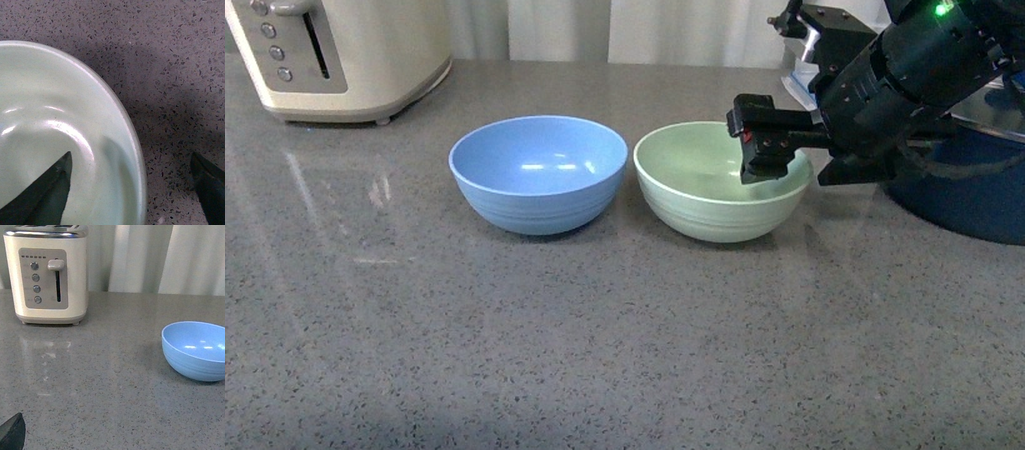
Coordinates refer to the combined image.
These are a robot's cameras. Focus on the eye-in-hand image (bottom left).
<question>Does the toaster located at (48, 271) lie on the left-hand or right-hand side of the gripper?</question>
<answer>Left</answer>
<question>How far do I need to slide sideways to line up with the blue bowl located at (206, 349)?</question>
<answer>Right: 172 mm</answer>
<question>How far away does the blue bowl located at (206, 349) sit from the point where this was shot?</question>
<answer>441 mm</answer>
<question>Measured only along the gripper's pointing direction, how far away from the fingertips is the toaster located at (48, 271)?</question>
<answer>413 mm</answer>
